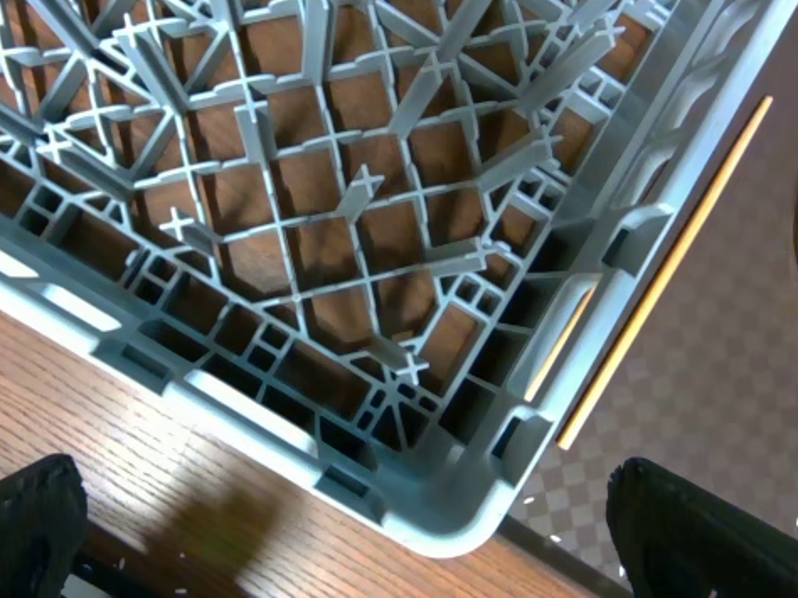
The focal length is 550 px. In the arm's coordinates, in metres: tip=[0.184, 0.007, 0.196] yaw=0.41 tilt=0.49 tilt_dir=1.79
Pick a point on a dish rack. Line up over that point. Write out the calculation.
Dish rack: at (300, 196)
Spot straight below the gripper: (300, 367)
Error right in the image ≈ -0.001 m
Error up in the image ≈ 0.092 m
Image right, in the arm's axes = (cos(yaw), sin(yaw)) = (cos(0.41), sin(0.41)) = (0.917, 0.399)
Image up, in the arm's axes = (-sin(yaw), cos(yaw)) = (-0.399, 0.917)
Move = error right * image right + error up * image up = -0.001 * (0.917, 0.399) + 0.092 * (-0.399, 0.917) = (-0.038, 0.084) m
Target = tip + move = (0.184, 0.007) + (-0.038, 0.084) = (0.146, 0.091) m
Distance to move = sqrt((-0.038)^2 + 0.084^2) = 0.092 m
Already lined up (within 0.02 m)? 0.092 >= 0.02, so no
